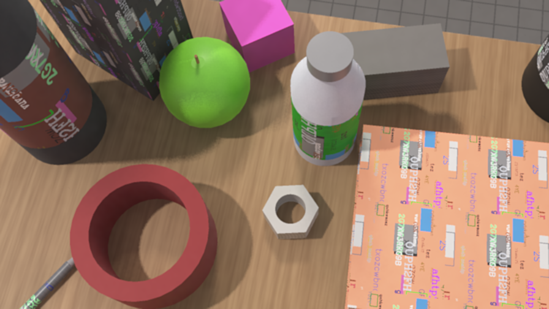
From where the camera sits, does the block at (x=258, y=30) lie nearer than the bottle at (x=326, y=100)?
No

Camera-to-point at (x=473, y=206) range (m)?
0.467 m

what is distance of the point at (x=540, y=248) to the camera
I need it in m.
0.454 m

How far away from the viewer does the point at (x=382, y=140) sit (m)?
0.490 m

